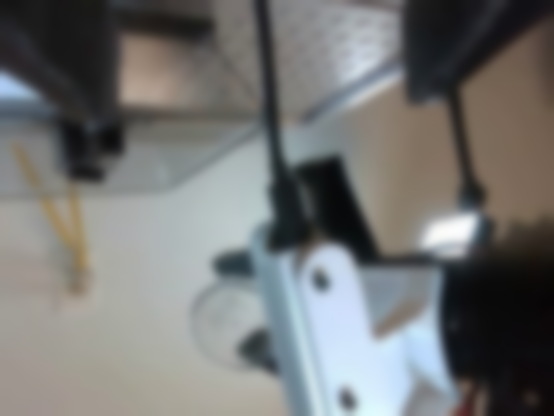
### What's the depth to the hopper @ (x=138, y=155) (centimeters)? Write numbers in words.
thirty-seven centimetres

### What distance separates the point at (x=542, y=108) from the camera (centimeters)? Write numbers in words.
one hundred seventy-nine centimetres

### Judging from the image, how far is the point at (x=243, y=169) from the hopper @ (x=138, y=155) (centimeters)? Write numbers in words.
eighty-seven centimetres

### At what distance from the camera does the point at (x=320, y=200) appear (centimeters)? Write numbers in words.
twenty-six centimetres

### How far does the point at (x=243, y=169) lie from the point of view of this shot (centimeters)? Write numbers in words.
one hundred twenty-three centimetres

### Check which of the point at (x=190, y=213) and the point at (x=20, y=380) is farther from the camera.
the point at (x=190, y=213)

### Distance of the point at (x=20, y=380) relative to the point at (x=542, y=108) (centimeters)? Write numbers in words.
one hundred seventy-one centimetres

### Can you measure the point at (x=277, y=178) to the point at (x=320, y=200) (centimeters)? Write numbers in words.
nine centimetres

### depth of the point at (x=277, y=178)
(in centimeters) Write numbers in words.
seventeen centimetres

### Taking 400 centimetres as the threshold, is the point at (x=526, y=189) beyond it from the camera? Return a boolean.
false

